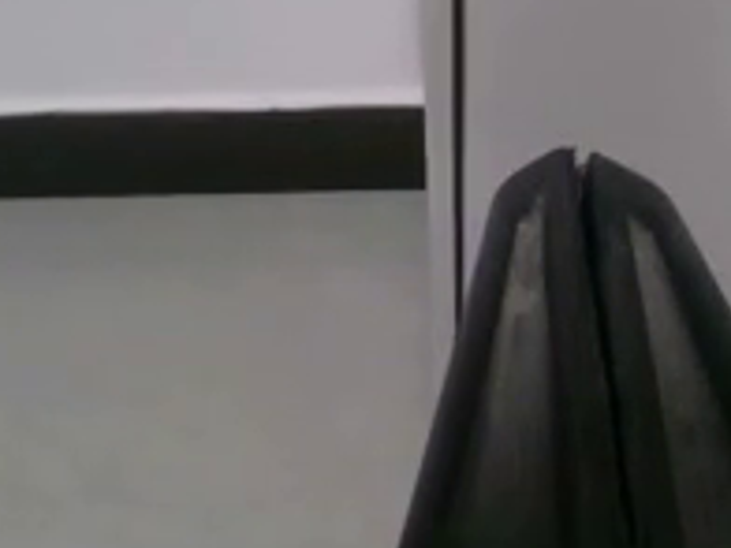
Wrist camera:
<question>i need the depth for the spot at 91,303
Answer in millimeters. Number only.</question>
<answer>800</answer>
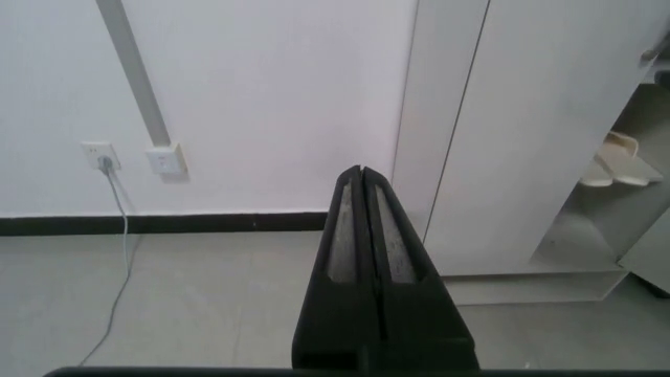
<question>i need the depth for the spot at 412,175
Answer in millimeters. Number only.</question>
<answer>756</answer>
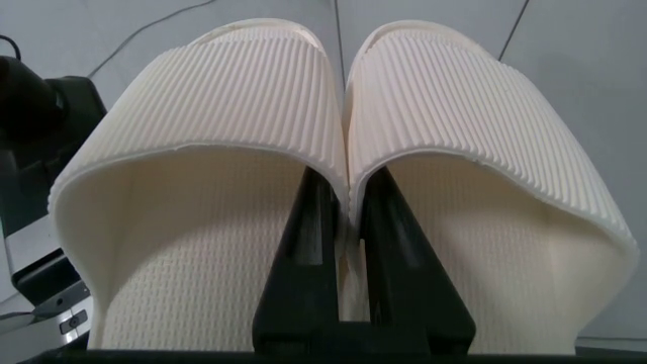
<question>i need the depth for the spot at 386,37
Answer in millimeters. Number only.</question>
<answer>154</answer>
